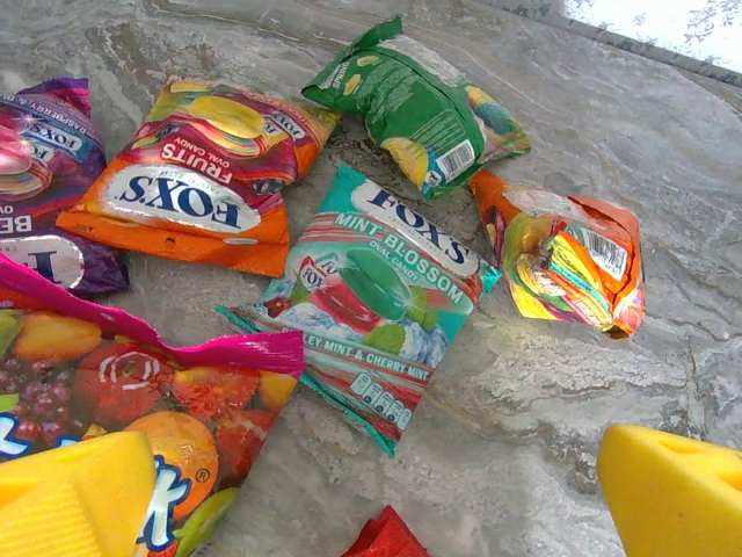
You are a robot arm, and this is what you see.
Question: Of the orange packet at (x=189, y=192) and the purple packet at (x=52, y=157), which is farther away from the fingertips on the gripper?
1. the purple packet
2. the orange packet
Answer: 1.

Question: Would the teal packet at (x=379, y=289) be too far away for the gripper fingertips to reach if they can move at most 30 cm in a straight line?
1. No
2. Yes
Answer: 1.

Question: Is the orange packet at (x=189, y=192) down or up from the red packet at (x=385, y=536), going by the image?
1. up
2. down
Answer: 1.

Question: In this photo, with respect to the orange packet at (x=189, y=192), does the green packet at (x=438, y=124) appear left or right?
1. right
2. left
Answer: 1.

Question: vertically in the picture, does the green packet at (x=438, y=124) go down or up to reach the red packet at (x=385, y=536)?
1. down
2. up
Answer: 1.

